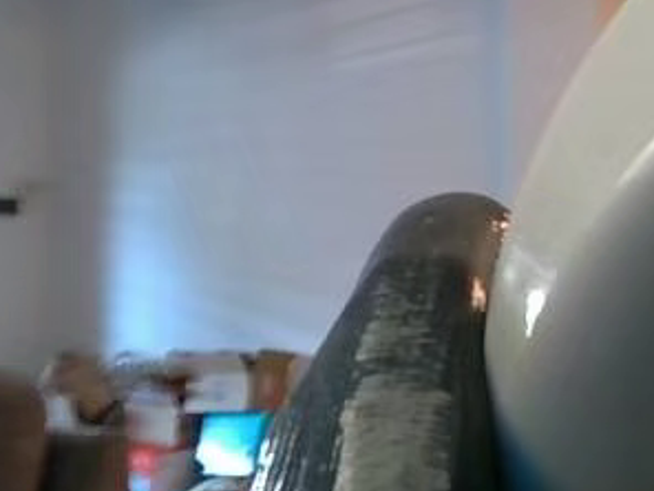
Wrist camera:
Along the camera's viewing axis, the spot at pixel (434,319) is 0.067 m out.
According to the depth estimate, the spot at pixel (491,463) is 0.060 m from the camera.
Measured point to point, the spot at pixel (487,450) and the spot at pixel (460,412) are 0.003 m apart.
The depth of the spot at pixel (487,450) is 0.060 m.
